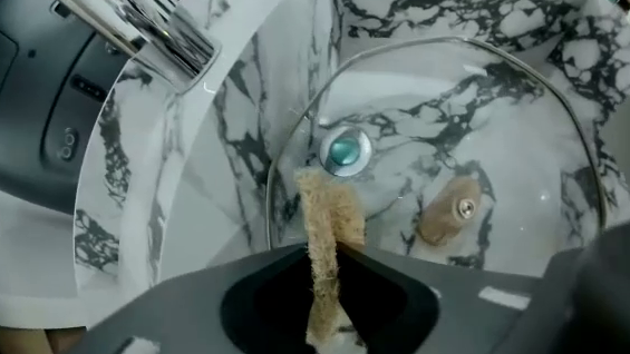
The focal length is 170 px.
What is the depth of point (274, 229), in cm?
15.6
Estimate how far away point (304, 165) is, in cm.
19.2
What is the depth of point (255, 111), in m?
0.105
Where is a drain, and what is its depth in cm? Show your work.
Position in the image: (345, 153)
Endpoints: (320, 151), (371, 151)
Size in pixels = 371 - 320 = 51 px
True size ~ 5.8 cm
Depth = focal length * true size / size in pixels = 170 * 5.8 / 51 = 19.3 cm
